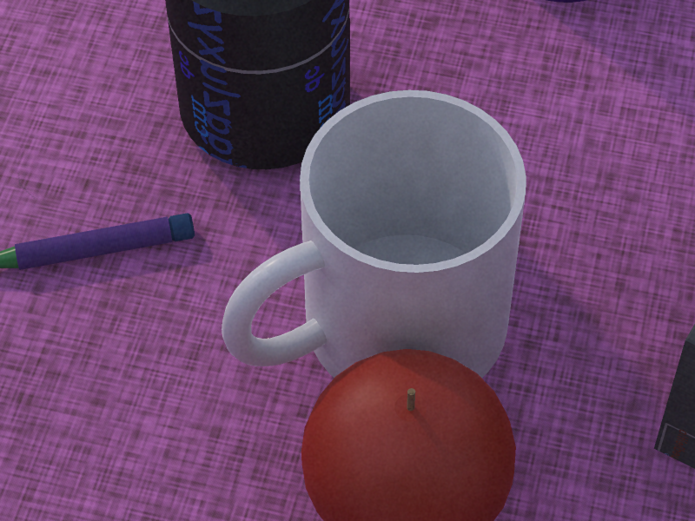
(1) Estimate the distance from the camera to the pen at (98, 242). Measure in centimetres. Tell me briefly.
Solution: Depth: 68.5 cm.
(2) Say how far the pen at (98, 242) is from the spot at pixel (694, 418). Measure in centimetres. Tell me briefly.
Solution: 23.0 cm or so.
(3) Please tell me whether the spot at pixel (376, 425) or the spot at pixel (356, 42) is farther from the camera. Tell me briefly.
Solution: The spot at pixel (356, 42) is further away.
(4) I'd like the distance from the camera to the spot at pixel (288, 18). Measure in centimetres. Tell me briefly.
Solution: Its depth is about 63.8 cm.
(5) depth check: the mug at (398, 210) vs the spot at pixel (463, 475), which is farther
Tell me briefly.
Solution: The mug at (398, 210), by depth.
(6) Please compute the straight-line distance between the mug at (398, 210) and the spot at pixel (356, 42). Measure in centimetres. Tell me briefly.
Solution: 10.3 cm
